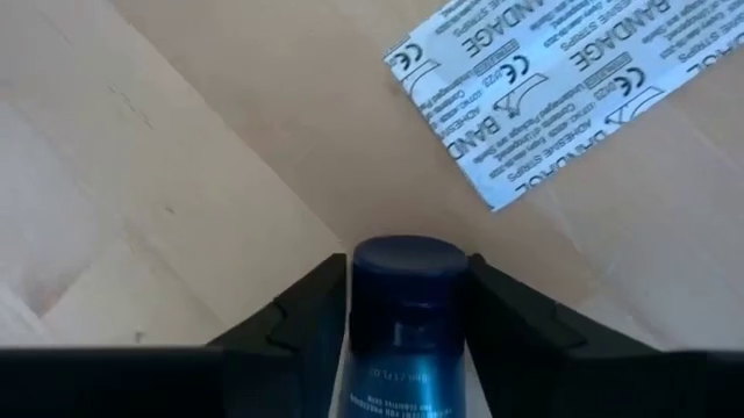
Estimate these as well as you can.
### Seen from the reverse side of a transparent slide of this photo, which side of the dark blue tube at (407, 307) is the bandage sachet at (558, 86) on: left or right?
Left.

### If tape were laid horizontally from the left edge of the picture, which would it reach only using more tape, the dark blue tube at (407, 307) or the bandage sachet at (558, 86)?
The bandage sachet.

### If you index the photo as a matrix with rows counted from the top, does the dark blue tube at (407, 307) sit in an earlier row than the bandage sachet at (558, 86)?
No.

